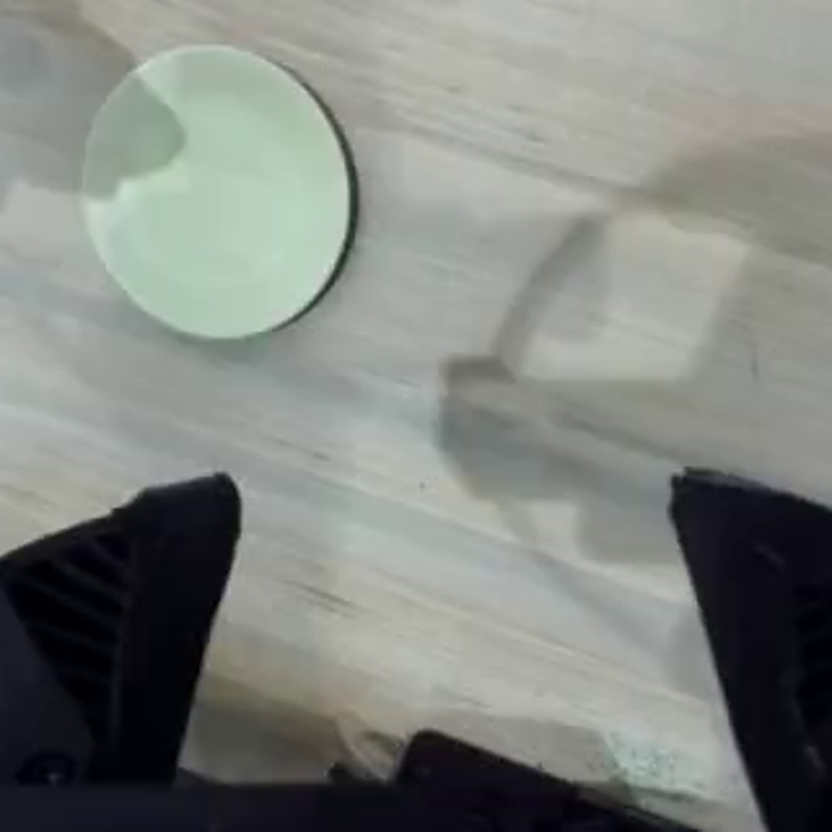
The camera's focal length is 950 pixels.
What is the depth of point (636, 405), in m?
0.376
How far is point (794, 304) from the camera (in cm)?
35.6
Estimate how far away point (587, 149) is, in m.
0.358
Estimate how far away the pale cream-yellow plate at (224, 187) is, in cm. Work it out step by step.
Real size ~ 11.6 cm
Edges: (219, 45), (219, 338)
Size in the image = 338 - 45 = 293 px
Distance = focal length * real size / size in the image = 950 * 11.6 / 293 = 37.6 cm
